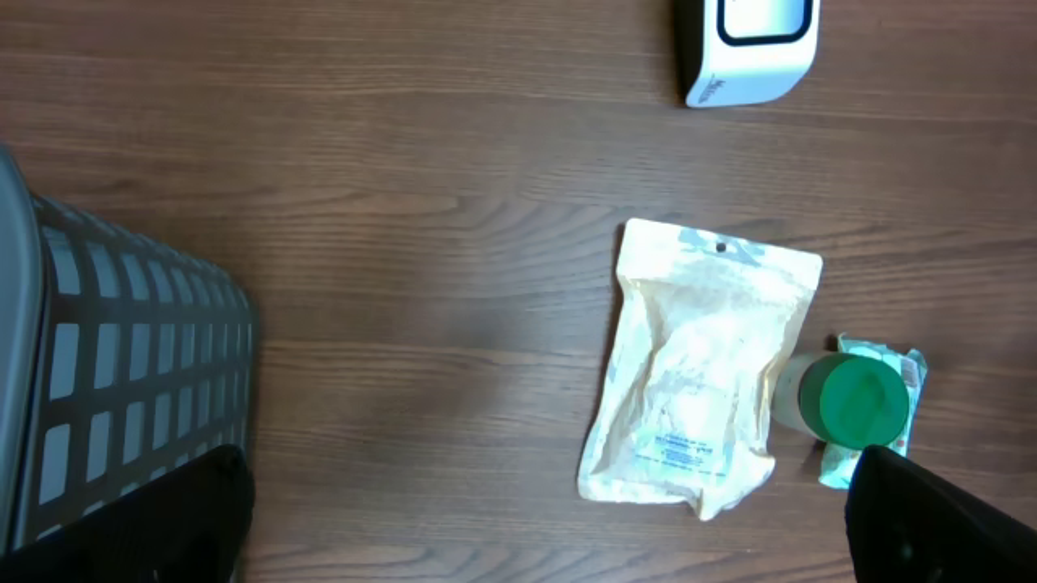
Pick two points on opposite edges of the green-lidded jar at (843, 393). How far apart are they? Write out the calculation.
Real size ~ 6.1 cm
Edges: (830, 441), (855, 355)
Size in the image = sqrt((855 - 830)**2 + (441 - 355)**2) = 90 px
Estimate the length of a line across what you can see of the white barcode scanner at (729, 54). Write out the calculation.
Real size ~ 10.1 cm
Edges: (678, 54), (814, 54)
Size in the image = 814 - 678 = 136 px
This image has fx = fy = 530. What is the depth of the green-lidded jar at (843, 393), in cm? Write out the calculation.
Distance from the camera = focal length * real size / size in the image = 530 * 6.1 / 90 = 35.9 cm
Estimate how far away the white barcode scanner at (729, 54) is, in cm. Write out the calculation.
Distance from the camera = focal length * real size / size in the image = 530 * 10.1 / 136 = 39.4 cm
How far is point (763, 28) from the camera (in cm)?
38.4
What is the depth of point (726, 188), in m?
0.447
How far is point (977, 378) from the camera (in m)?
0.456
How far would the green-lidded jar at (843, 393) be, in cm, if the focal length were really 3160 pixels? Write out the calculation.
Distance from the camera = focal length * real size / size in the image = 3160 * 6.1 / 90 = 214.2 cm
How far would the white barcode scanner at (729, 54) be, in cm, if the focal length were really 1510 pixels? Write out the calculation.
Distance from the camera = focal length * real size / size in the image = 1510 * 10.1 / 136 = 112.1 cm
